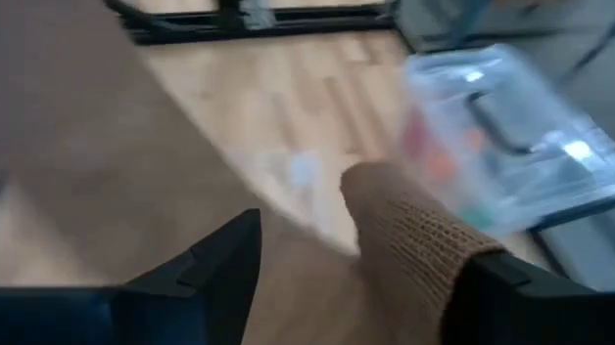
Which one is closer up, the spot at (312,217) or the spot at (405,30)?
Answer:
The spot at (312,217).
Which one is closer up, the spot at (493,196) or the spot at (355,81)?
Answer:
The spot at (493,196).
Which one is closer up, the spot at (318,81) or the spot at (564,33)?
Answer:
The spot at (318,81).
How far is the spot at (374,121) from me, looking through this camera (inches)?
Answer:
22.5 in.
